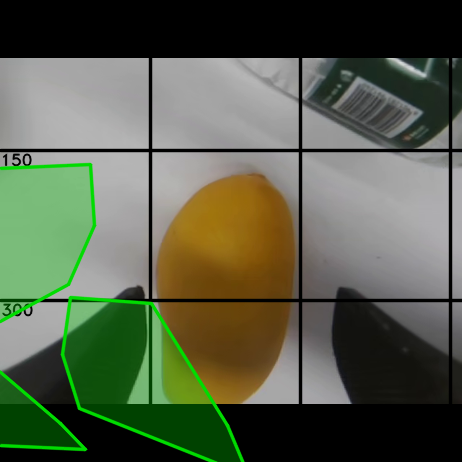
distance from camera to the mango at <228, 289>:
15 cm
